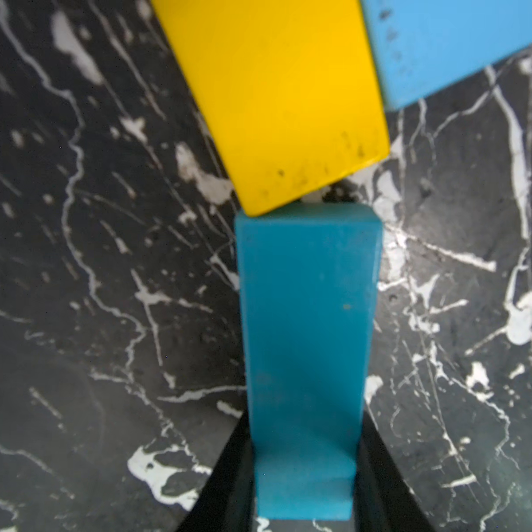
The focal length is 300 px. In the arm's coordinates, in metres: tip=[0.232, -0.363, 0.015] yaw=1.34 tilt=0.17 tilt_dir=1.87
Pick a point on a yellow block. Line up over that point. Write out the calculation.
Yellow block: pixel (275, 60)
Where the gripper would land: (305, 428)
Gap right in the image ≈ -0.006 m
Gap up in the image ≈ 0.093 m
Image right, in the arm's axes = (cos(yaw), sin(yaw)) = (cos(1.34), sin(1.34)) = (0.229, 0.973)
Image up, in the arm's axes = (-sin(yaw), cos(yaw)) = (-0.973, 0.229)
Move = gap right × image right + gap up × image up = -0.006 × (0.229, 0.973) + 0.093 × (-0.973, 0.229) = (-0.092, 0.015) m
New position = tip + move = (0.232, -0.363) + (-0.092, 0.015) = (0.140, -0.348) m
Distance to move = √((-0.092)² + 0.015²) = 0.093 m
Already lined up (within 0.02 m)? 0.093 ≥ 0.02, so no
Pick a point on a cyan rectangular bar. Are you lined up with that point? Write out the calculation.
Cyan rectangular bar: pixel (301, 346)
Where the gripper would land: (305, 428)
Gap right in the image ≈ -0.003 m
Gap up in the image ≈ 0.042 m
Image right, in the arm's axes = (cos(yaw), sin(yaw)) = (cos(1.34), sin(1.34)) = (0.229, 0.973)
Image up, in the arm's axes = (-sin(yaw), cos(yaw)) = (-0.973, 0.229)
Move = gap right × image right + gap up × image up = -0.003 × (0.229, 0.973) + 0.042 × (-0.973, 0.229) = (-0.042, 0.007) m
New position = tip + move = (0.232, -0.363) + (-0.042, 0.007) = (0.190, -0.356) m
Distance to move = √((-0.042)² + 0.007²) = 0.043 m
Lined up (within 0.02 m)? 0.043 ≥ 0.02, so no
